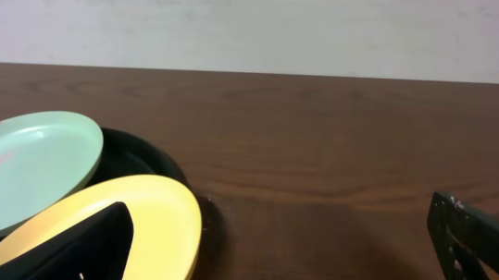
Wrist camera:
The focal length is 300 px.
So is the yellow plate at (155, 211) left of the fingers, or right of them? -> Hmm, left.
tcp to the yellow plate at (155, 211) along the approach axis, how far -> Roughly 0.143 metres.
